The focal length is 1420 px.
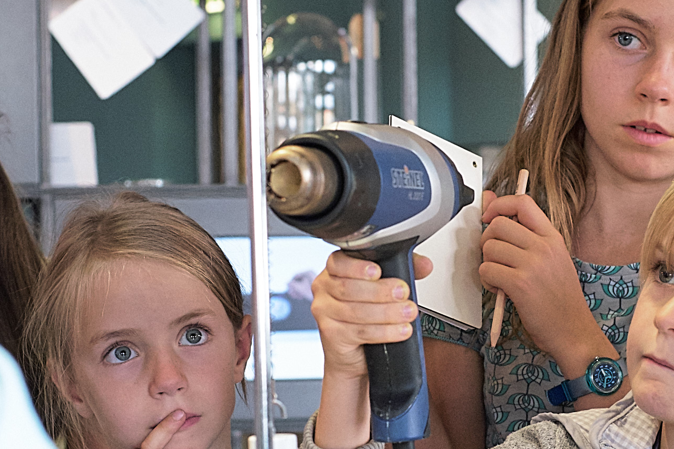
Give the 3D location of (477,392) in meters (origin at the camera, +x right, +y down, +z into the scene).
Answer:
(0.15, 0.18, 1.49)

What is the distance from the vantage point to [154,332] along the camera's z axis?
1.48 m

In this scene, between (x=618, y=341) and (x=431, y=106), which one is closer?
(x=618, y=341)

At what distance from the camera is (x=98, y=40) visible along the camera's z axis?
2942 mm

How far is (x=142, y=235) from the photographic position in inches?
62.0

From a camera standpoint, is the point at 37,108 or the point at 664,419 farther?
the point at 37,108

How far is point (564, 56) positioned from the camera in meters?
1.54

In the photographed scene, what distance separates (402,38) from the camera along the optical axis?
2.98 metres

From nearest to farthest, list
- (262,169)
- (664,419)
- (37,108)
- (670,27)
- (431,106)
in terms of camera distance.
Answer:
1. (262,169)
2. (664,419)
3. (670,27)
4. (37,108)
5. (431,106)

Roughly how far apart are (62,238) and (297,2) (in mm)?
1636

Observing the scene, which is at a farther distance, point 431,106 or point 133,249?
point 431,106

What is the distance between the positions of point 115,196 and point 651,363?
3.62 ft

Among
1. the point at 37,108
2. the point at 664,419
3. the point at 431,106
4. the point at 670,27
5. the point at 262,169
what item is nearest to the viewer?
the point at 262,169

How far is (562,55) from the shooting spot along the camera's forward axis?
1541 mm

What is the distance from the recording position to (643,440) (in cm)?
116

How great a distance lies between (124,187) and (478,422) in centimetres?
139

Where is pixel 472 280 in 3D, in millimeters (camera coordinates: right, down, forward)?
(124, 52, 1298)

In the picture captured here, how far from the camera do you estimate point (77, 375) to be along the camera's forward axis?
1530 mm

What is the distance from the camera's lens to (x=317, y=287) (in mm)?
1019

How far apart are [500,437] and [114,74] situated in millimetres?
1694

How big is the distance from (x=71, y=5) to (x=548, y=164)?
5.53ft

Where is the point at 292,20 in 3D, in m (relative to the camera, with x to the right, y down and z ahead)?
(-0.09, -0.42, 2.96)

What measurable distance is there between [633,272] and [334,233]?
2.21ft
